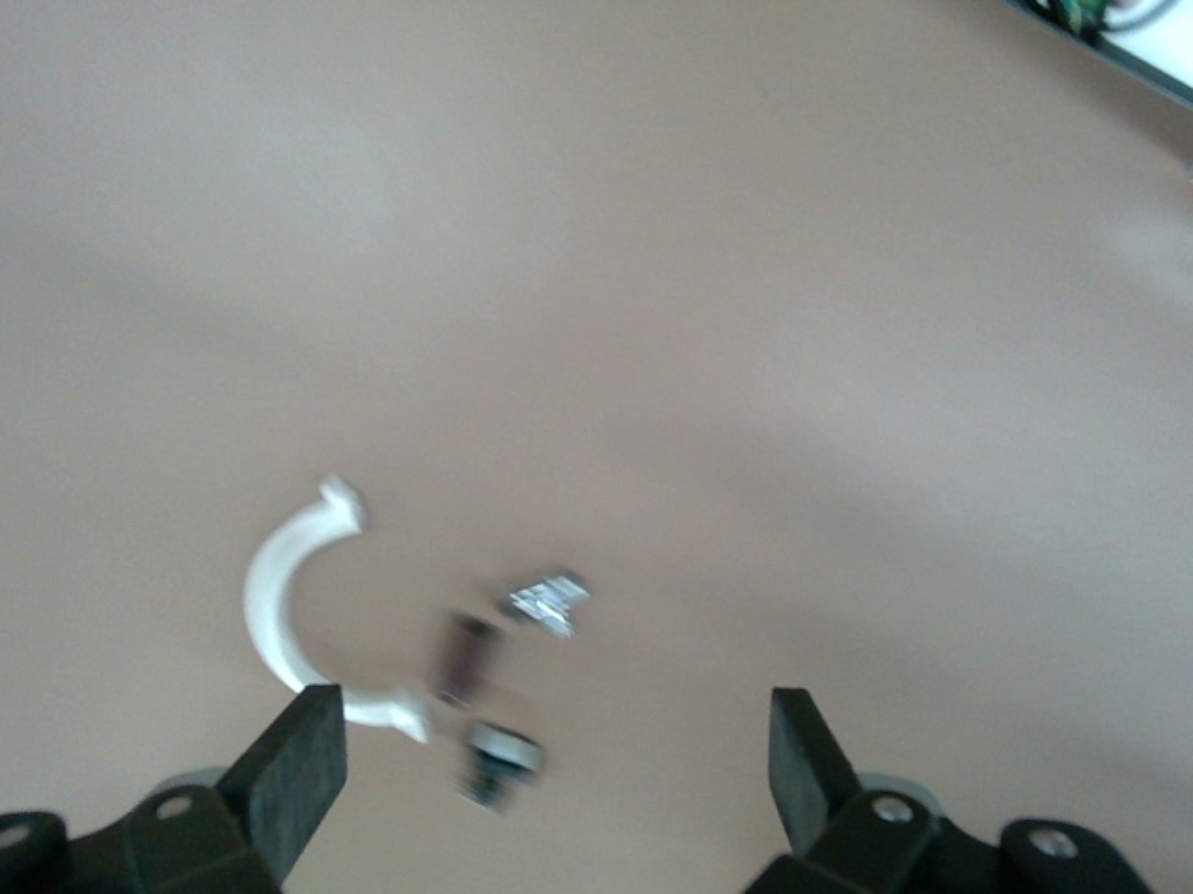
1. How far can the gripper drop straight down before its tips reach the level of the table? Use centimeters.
I'd estimate 37.4 centimeters.
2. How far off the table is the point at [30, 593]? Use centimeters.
It's 0.0 centimeters up.
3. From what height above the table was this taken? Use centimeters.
The camera is at 52.4 centimeters.
